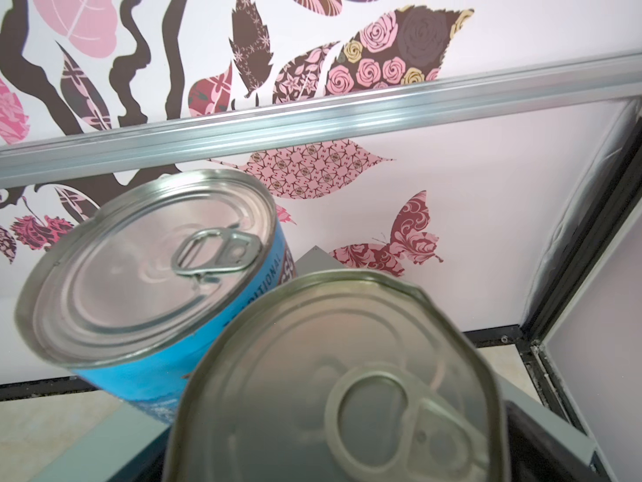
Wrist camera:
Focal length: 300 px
So is the silver pull-tab lid at (x=237, y=253) left of the fingers, or right of them?
=> left
So is the can at (x=135, y=291) left of the fingers, or right of them?
=> left
In the gripper's camera frame: up or down to point at the silver pull-tab lid at (x=237, y=253)?
=> up
Would a 1 centimetre advance of the TCP along its approach vector fall short of the silver pull-tab lid at (x=237, y=253)? Write 1 for yes and 0 for no.
=> 1
gripper pushed 3 centimetres where it points... still short of the can at (x=135, y=291)? Write 1 for yes and 0 for no.
=> 0
